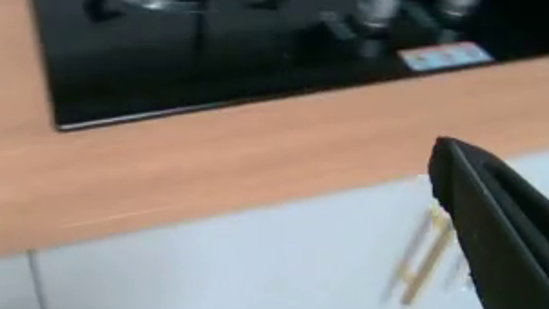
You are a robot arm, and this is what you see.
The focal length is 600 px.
Depth of the surface at (433, 124) from the viewer in mm? Leave out the unit. -> 549
What's the camera's distance to the surface at (240, 168) in mm? Leave out the unit. -> 464
The surface at (433, 124) to the surface at (399, 249), how far in mm? Leave out the unit. -> 149
How far is the surface at (255, 199) away from the surface at (240, 168) in mm? Leave out the unit. -> 27
In this picture, how far from the camera is the surface at (479, 77) in mm? Leave out the unit. -> 607
i need the depth for the surface at (255, 199)
Use mm. Leave out the unit. -> 459
